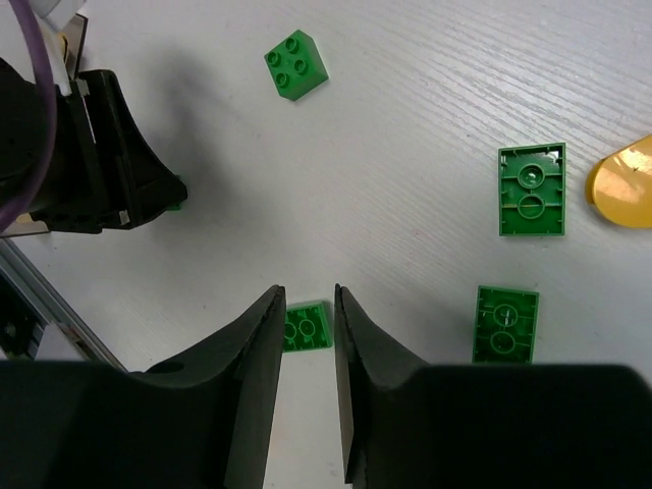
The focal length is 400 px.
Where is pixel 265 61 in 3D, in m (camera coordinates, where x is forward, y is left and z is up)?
(0.298, 0.046, 0.142)

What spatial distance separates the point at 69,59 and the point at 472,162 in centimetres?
39.9

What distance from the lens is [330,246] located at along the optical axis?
29.3 cm

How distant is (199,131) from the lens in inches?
13.22

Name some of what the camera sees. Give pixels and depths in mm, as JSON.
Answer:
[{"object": "small green lego", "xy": [309, 328], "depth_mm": 289}]

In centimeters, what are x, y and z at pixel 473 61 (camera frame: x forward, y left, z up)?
(23.4, -8.7, 11.2)

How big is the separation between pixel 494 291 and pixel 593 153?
9.1 centimetres

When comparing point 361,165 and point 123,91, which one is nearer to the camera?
point 361,165

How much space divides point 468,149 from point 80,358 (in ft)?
1.539

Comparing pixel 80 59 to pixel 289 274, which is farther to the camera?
pixel 80 59

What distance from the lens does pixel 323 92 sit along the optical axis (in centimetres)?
28.0

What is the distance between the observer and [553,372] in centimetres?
3.4

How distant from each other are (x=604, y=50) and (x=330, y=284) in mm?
213

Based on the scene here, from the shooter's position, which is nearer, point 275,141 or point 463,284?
point 463,284

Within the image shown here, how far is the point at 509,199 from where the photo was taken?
220mm

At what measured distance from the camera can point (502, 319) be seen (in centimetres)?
22.7

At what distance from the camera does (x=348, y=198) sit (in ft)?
0.924

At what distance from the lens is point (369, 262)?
0.281 meters
